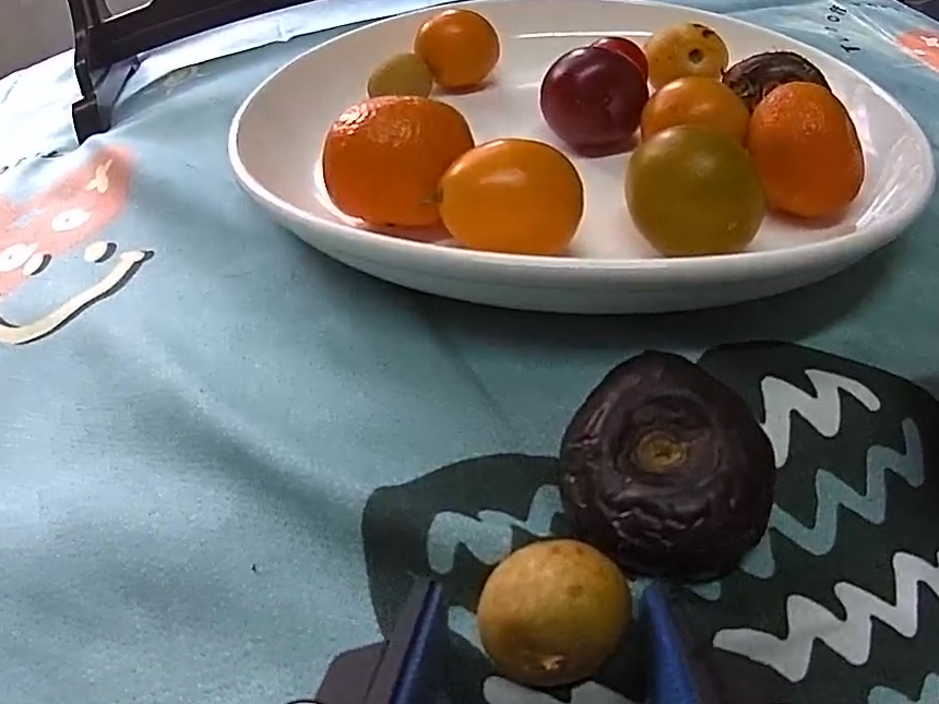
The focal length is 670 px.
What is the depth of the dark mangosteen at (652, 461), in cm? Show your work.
True span ≈ 4.5 cm
Endpoints: (577, 411), (762, 535)
Span in pixels = √((762 − 577)² + (535 − 411)²) = 223 px
Distance from the camera = focal length × true span ÷ span in pixels = 670 × 4.5 ÷ 223 = 13.5 cm
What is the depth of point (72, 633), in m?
0.12
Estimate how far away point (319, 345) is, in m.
0.17
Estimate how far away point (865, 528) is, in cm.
14.2
